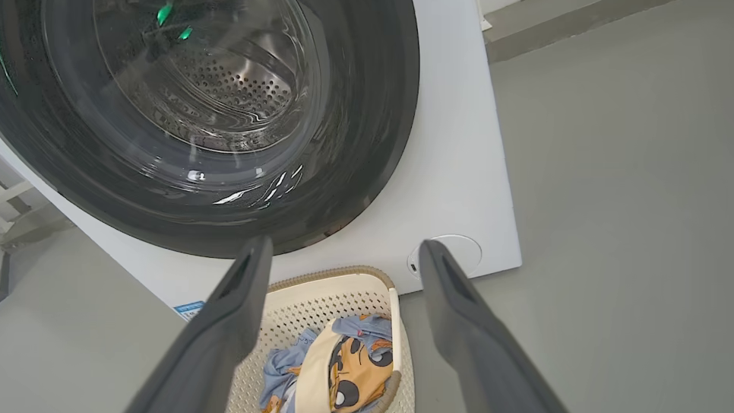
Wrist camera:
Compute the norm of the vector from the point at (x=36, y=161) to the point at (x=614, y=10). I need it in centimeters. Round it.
roughly 136 centimeters

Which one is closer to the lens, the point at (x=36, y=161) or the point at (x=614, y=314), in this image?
the point at (x=36, y=161)

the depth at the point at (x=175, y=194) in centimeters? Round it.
roughly 44 centimeters

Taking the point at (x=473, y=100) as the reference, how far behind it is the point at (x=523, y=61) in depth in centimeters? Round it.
roughly 64 centimeters

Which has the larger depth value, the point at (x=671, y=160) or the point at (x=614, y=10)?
the point at (x=614, y=10)

